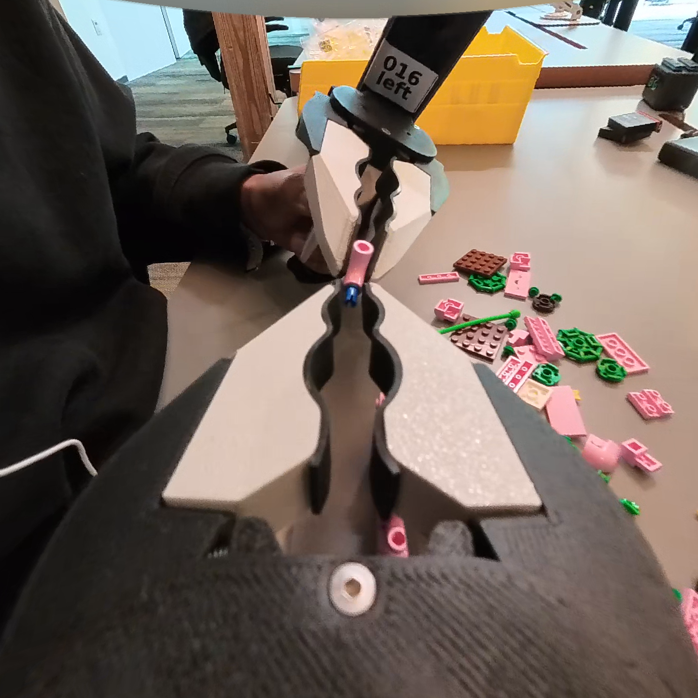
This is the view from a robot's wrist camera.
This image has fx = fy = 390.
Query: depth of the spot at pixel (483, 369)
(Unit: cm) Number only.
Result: 9.3
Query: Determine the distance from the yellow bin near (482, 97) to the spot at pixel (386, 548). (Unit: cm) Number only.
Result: 49.8
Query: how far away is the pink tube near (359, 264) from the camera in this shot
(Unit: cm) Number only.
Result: 14.9
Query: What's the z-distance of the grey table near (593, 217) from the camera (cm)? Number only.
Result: 36.2
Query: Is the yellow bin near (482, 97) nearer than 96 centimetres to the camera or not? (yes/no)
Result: Yes
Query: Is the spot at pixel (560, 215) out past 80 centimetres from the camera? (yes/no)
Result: No
